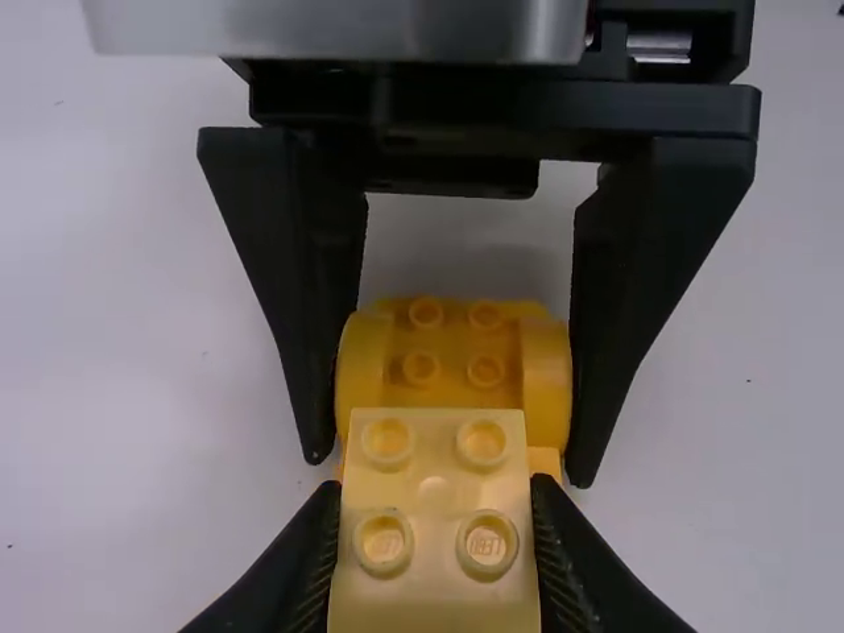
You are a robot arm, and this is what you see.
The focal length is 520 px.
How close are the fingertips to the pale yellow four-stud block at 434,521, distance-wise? Approximately 3 millimeters.
